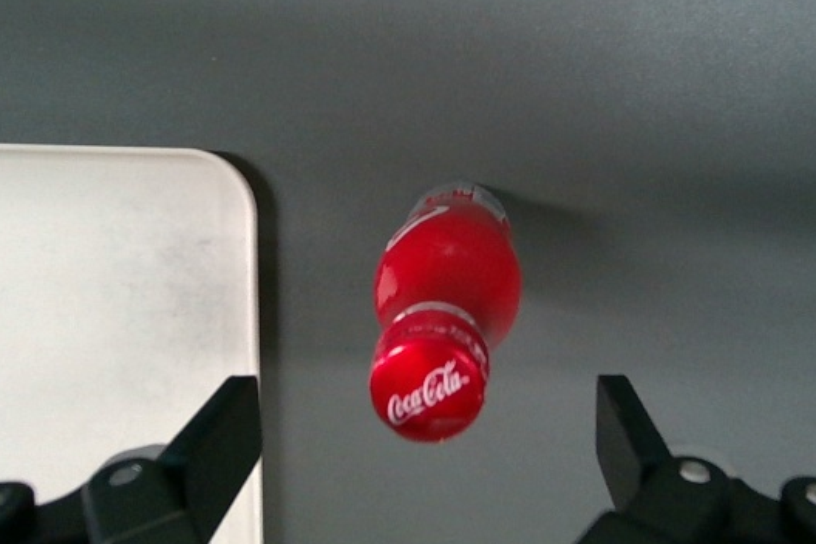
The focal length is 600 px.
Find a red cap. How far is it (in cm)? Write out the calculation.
Position in the image: (428, 376)
Edges: (417, 439), (442, 303)
Apparent size = sqrt((442 - 417)^2 + (439 - 303)^2) = 138 px
Real size: about 3.3 cm
Depth = focal length * real size / apparent size = 600 * 3.3 / 138 = 14.3 cm
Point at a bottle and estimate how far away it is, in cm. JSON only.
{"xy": [448, 268], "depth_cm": 18.0}
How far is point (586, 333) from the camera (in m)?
0.313
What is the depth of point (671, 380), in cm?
31.6
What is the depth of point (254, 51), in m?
0.297
